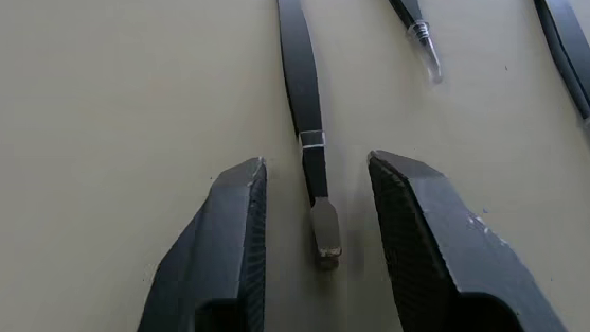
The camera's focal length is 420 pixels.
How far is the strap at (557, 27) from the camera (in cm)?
13.6
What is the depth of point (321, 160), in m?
0.103
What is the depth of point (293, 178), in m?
0.104
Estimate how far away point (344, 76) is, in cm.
12.1
